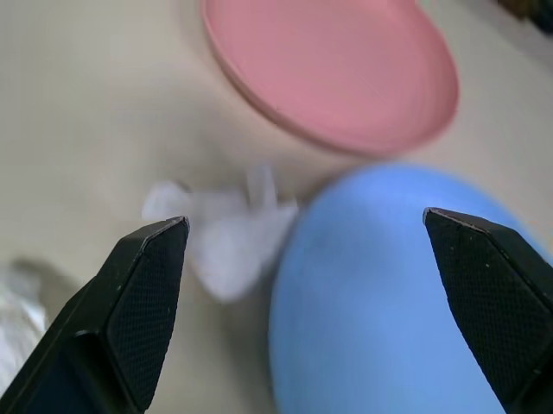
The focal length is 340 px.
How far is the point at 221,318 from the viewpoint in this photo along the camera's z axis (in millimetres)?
148

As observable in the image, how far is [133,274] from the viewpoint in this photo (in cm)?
6.7

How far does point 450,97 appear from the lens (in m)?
0.283

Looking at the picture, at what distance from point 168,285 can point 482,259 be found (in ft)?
0.234

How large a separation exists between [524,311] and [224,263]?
0.382ft

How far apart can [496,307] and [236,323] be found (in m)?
0.105

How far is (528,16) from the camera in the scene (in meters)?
0.445

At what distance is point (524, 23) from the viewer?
0.450m

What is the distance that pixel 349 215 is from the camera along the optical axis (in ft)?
0.589

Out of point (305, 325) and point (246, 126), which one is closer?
point (305, 325)

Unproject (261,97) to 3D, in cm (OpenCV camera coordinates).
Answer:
(-0.6, -6.4, 20.4)

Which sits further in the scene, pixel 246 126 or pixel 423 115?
pixel 423 115

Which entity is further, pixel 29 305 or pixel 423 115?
pixel 423 115

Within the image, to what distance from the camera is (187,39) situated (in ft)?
0.713

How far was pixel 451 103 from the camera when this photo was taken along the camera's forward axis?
278 mm

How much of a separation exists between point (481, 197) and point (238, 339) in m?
0.186

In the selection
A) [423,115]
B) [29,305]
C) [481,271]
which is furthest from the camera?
[423,115]

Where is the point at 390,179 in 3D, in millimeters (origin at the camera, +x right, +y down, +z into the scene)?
(68, -15, 196)

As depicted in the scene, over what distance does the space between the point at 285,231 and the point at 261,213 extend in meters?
0.015

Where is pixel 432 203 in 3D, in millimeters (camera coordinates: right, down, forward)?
(100, -1, 214)

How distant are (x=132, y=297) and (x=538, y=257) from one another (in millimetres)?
81

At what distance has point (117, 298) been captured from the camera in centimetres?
6.2

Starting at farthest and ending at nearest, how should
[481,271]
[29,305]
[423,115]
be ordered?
[423,115] → [29,305] → [481,271]
